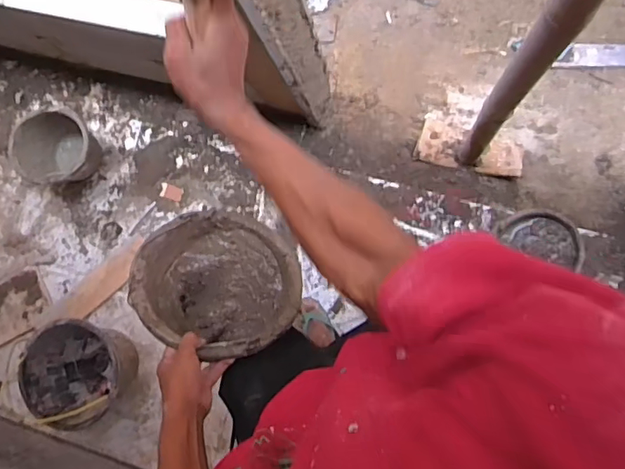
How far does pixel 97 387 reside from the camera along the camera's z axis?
58.58 inches

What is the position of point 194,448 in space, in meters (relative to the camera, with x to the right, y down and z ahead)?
(-0.133, 0.242, 0.580)

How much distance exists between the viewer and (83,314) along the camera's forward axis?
1.517 meters

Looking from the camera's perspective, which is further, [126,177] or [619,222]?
[126,177]

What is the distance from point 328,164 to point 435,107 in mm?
368

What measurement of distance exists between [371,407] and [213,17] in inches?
14.54

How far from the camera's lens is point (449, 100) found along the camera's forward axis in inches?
60.01

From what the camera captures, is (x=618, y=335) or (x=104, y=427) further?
(x=104, y=427)

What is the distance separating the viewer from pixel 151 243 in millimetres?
787

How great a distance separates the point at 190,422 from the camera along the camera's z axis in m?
0.603

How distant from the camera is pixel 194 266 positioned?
2.783ft

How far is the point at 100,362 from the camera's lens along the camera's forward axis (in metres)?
1.443

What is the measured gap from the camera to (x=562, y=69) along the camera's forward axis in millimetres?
1496

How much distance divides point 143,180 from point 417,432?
140.8 cm

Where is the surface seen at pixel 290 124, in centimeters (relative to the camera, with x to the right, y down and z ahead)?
(-6.4, -31.8, 148.2)

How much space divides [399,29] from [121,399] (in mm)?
1417

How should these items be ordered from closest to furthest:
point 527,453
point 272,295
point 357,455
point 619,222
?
point 527,453 < point 357,455 < point 272,295 < point 619,222

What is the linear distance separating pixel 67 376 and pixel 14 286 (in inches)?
13.21

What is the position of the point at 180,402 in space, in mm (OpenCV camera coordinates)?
(-159, 202, 614)

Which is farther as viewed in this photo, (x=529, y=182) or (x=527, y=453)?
(x=529, y=182)

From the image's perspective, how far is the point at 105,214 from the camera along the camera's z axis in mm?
1539

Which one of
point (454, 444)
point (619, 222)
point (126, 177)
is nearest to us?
point (454, 444)

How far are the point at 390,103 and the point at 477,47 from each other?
0.322m
